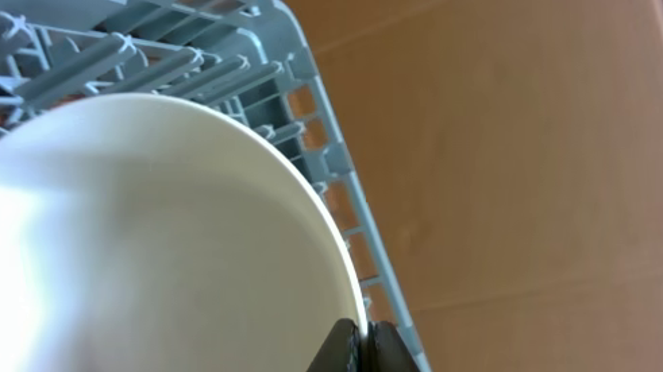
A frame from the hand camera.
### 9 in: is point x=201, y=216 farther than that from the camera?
no

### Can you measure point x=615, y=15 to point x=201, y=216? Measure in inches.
20.3 in

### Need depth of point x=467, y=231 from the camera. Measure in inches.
21.5 in

